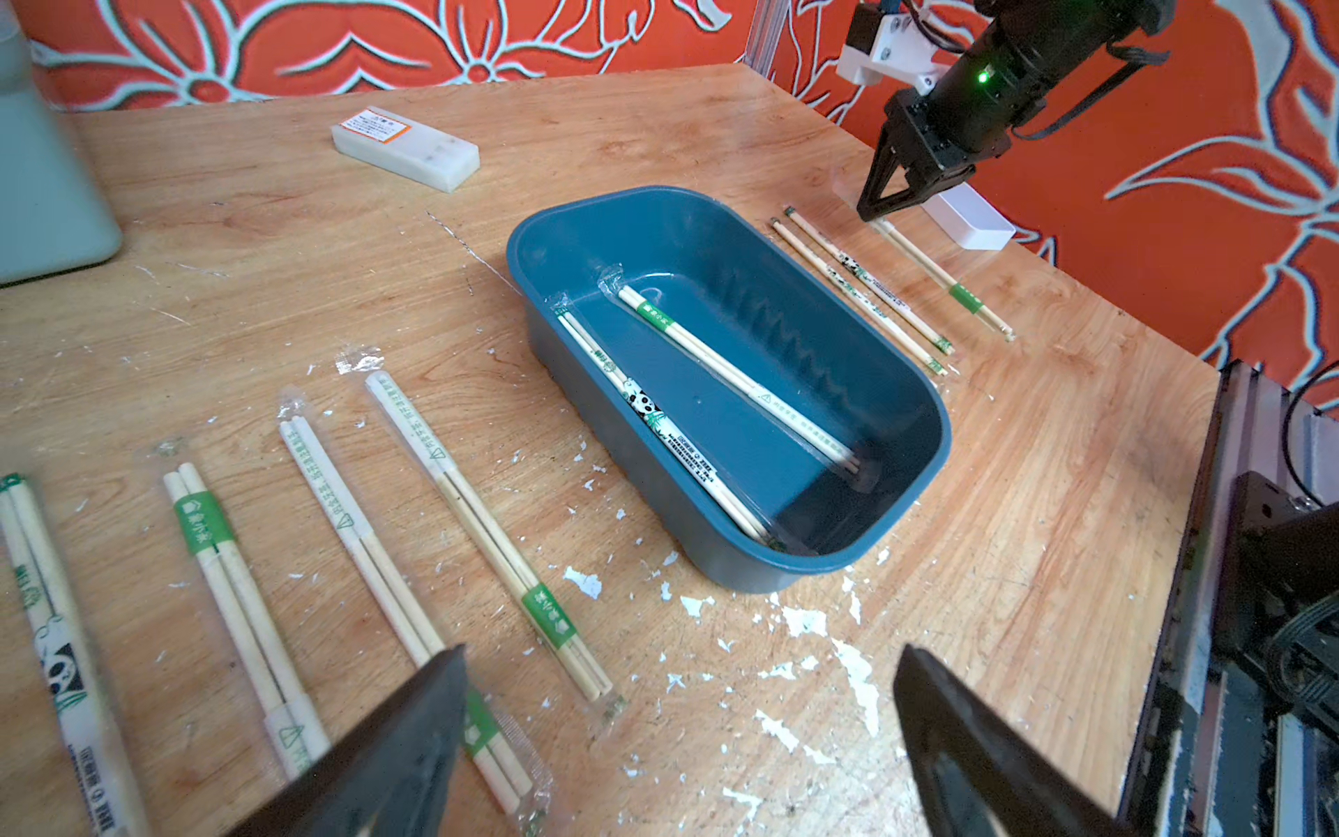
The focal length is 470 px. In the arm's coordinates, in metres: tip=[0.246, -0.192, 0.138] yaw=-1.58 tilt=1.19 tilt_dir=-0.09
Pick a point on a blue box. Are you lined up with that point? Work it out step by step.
Blue box: pixel (685, 251)
Where the gripper would land if lowered vertically: (613, 752)
Offset right in the picture ≈ 0.025 m
Offset up in the picture ≈ 0.284 m
Picture right, in the arm's axes = (cos(yaw), sin(yaw)) = (cos(-1.58), sin(-1.58)) = (-0.009, -1.000)
Picture up, in the arm's axes = (-sin(yaw), cos(yaw)) = (1.000, -0.009)
Move = offset right * picture right + offset up * picture up = 0.025 * (-0.009, -1.000) + 0.284 * (1.000, -0.009) = (0.284, -0.028) m
New position = tip + move = (0.246, -0.192) + (0.284, -0.028) = (0.530, -0.220) m
Distance to move = sqrt(0.284^2 + (-0.028)^2) = 0.285 m
Lined up (within 0.02 m)? 0.285 >= 0.02, so no
